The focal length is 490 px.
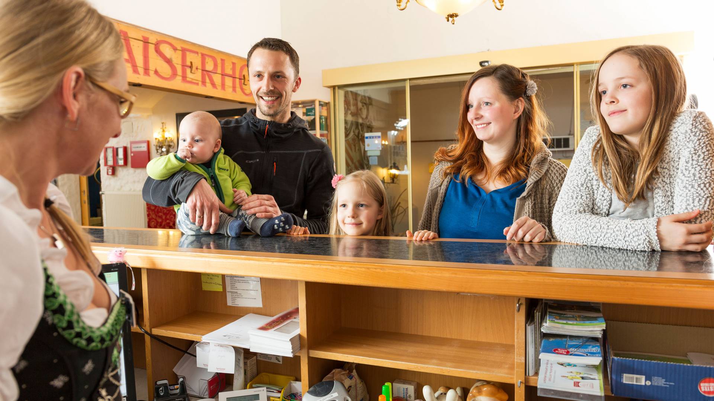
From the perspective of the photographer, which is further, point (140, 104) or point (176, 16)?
point (140, 104)

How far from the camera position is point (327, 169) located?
7.68ft

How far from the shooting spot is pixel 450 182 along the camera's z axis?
6.64 ft

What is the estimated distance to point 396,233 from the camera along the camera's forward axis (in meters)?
6.30

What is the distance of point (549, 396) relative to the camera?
1.03 metres

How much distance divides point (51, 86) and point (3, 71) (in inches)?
2.1

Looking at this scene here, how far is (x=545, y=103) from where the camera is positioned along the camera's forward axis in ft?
18.1

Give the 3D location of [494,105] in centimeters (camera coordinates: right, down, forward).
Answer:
(53, -37, 192)

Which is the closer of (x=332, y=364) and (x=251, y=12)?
(x=332, y=364)

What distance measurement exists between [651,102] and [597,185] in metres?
0.26

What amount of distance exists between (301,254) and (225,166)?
96 centimetres

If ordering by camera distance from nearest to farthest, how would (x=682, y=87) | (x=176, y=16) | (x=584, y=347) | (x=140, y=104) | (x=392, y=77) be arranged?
1. (x=584, y=347)
2. (x=682, y=87)
3. (x=176, y=16)
4. (x=392, y=77)
5. (x=140, y=104)

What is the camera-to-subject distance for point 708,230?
120cm

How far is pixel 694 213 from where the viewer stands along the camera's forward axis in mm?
1199

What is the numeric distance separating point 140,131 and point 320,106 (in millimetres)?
4697

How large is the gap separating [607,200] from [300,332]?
94cm

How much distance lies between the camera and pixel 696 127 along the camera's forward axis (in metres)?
1.30

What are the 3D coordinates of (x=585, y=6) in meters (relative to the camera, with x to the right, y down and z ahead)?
(2.49, -2.12, 5.39)

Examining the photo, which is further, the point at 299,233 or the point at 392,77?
the point at 392,77

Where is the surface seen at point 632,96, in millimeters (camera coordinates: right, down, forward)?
(750, -283, 1346)

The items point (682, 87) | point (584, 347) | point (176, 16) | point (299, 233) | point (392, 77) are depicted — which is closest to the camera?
point (584, 347)

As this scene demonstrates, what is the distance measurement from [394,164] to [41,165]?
5.77 metres

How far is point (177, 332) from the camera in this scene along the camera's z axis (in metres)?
1.49
